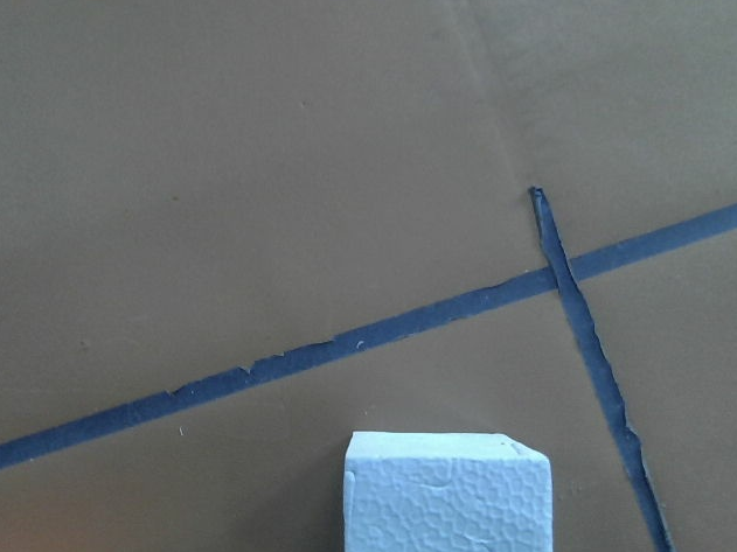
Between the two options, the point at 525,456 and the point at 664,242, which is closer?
the point at 525,456

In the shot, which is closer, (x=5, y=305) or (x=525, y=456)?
(x=525, y=456)

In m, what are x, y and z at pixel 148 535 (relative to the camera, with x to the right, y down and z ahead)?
(-0.086, 0.101, 0.211)

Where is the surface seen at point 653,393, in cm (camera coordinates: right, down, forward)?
(11.3, 4.7, 21.5)

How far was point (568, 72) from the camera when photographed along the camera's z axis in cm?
23.4

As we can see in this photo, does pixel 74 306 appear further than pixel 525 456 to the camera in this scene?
Yes

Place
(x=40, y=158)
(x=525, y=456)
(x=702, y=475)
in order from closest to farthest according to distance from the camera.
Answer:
(x=525, y=456), (x=702, y=475), (x=40, y=158)

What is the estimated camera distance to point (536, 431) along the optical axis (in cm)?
21.4

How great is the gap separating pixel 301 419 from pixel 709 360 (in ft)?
0.539

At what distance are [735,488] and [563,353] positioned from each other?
0.272 ft

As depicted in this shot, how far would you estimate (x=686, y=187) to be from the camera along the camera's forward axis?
0.226 metres

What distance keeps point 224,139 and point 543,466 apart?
0.579ft

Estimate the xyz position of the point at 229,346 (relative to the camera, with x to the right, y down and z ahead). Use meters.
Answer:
(-0.056, 0.028, 0.220)

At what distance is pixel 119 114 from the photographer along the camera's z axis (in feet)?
0.770

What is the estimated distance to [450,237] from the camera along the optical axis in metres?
0.225

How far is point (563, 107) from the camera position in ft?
0.760

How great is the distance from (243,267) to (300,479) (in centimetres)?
8.8

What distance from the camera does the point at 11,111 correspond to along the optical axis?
236mm

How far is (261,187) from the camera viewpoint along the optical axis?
0.752 ft

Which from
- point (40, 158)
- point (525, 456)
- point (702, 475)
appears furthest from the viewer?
point (40, 158)

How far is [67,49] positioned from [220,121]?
3.05 inches

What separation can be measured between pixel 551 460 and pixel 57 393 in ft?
0.653

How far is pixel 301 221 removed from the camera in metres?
0.227
